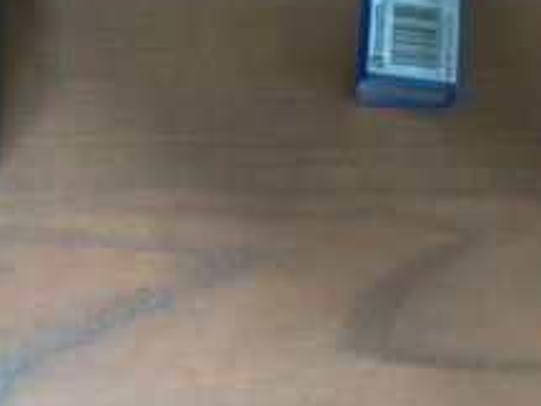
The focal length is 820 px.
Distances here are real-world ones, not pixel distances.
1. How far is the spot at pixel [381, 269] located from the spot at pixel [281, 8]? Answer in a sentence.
distance from the spot at pixel [381, 269] to the spot at pixel [281, 8] is roughly 11.2 cm
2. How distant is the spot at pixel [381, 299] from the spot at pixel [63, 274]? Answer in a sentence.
The estimated distance from the spot at pixel [381, 299] to the spot at pixel [63, 274] is 11.7 cm.
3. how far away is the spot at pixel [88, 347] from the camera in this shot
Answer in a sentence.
The depth of the spot at pixel [88, 347] is 29.3 cm.
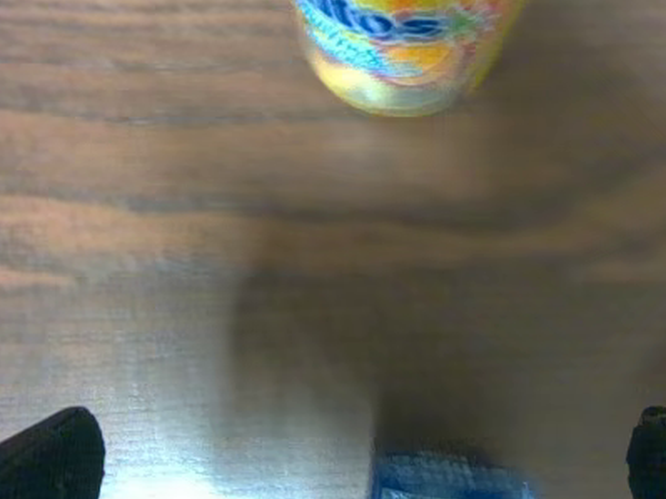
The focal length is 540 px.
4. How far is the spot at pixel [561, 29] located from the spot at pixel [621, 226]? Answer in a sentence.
distance from the spot at pixel [561, 29] to the spot at pixel [621, 226] is roughly 6.4 cm
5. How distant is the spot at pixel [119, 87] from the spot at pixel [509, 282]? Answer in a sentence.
The estimated distance from the spot at pixel [119, 87] to the spot at pixel [509, 282] is 12.8 cm.
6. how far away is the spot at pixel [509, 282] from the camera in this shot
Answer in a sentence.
The depth of the spot at pixel [509, 282] is 15.3 cm.
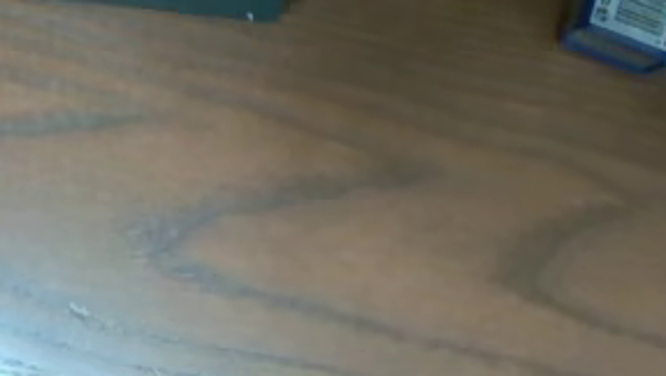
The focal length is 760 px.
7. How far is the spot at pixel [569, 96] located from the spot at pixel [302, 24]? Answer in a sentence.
distance from the spot at pixel [569, 96] to the spot at pixel [302, 24] is roughly 11.0 cm
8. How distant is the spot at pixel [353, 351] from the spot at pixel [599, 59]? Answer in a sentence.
The estimated distance from the spot at pixel [353, 351] to the spot at pixel [599, 59] is 15.1 cm.
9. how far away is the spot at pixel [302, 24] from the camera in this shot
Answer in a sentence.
The depth of the spot at pixel [302, 24] is 28.8 cm.
